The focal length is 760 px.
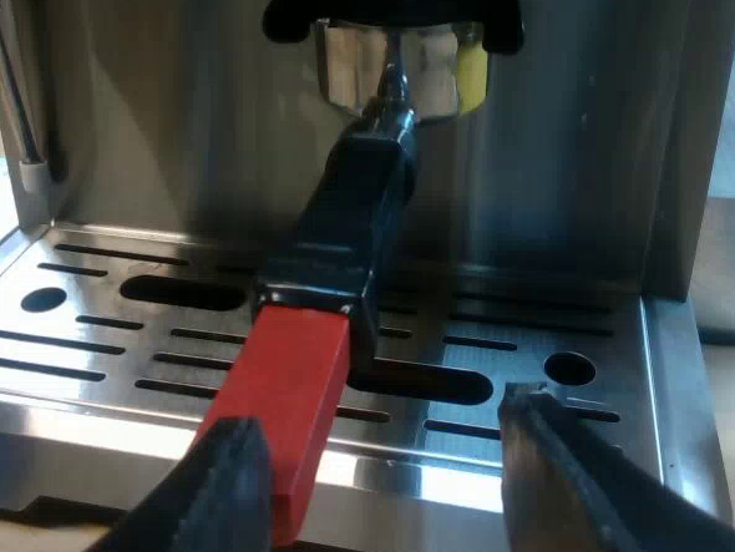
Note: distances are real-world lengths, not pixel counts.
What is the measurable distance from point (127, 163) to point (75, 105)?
1.27 inches

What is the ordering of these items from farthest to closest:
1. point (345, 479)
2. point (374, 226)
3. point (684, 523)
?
point (345, 479) > point (374, 226) > point (684, 523)

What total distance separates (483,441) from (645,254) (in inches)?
4.72

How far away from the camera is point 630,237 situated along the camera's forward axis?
31.7 cm

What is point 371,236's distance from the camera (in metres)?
0.173

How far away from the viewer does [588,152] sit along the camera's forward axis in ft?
0.990

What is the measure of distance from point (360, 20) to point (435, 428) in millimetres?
136

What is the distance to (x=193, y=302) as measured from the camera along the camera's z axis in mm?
328

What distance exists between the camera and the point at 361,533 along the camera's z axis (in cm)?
25.1

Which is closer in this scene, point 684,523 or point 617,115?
point 684,523

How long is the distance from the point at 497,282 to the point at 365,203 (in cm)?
15.9

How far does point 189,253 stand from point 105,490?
0.403 feet

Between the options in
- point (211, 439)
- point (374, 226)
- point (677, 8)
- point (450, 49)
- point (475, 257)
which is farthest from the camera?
point (475, 257)

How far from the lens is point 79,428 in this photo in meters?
0.265

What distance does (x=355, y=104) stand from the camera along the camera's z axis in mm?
235

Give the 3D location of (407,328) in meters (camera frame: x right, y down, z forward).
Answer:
(0.016, 0.021, 0.307)

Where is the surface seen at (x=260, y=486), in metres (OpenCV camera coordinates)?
(-0.017, 0.033, 0.118)

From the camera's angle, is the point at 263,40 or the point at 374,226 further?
the point at 263,40

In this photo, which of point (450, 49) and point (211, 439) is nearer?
point (211, 439)

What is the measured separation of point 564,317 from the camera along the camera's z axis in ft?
1.021

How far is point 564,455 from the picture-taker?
0.315ft

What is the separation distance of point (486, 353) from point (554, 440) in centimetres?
19.4

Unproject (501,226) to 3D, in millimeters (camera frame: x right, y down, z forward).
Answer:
(57, -21, 326)
